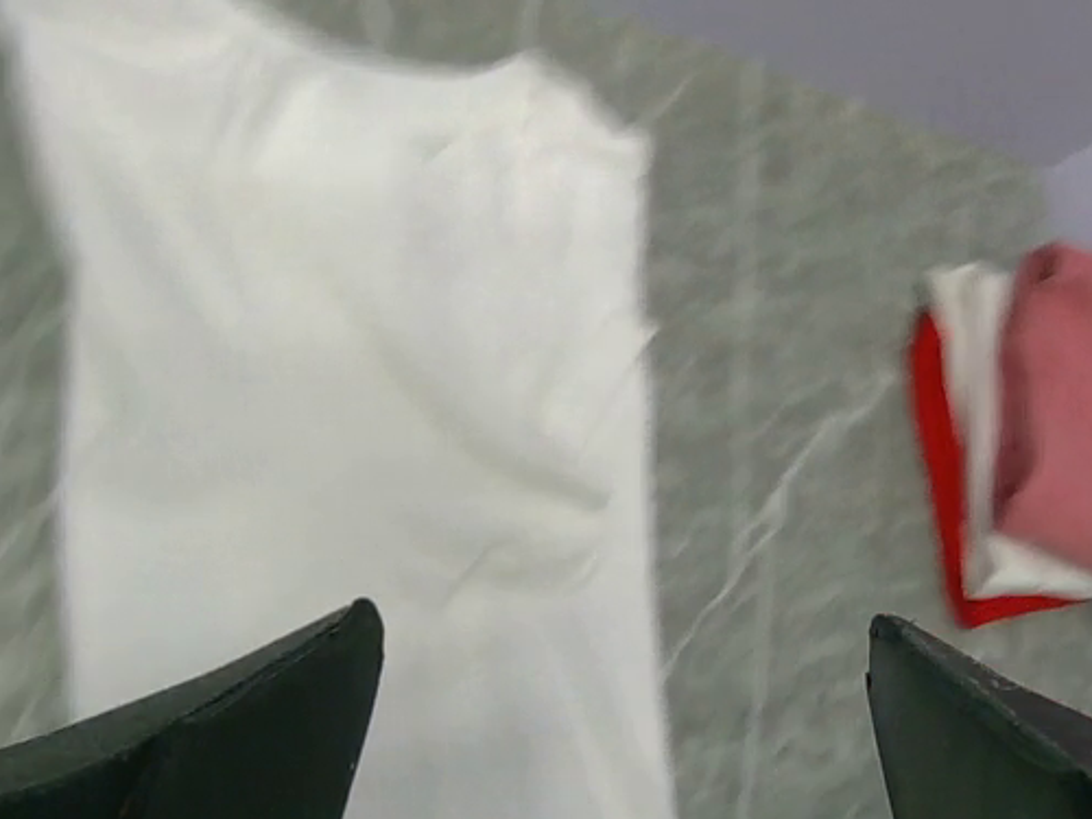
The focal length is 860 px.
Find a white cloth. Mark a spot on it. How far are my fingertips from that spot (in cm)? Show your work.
Where the fingertips would meet: at (620, 631), depth ≈ 14.9 cm
White cloth: at (359, 326), depth ≈ 34.1 cm
Ahead = object depth − fingertip depth = 34.1 − 14.9 = 19.2 cm
Right of the fingertips ≈ -11.2 cm
Down from the fingertips ≈ -9.9 cm
Total distance = √(ahead² + right² + down²) = √(19.2² + (-11.2)² + (-9.9)²) = 24.3 cm
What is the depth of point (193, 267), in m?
0.31
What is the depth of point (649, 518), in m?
0.41
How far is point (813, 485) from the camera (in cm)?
48.8
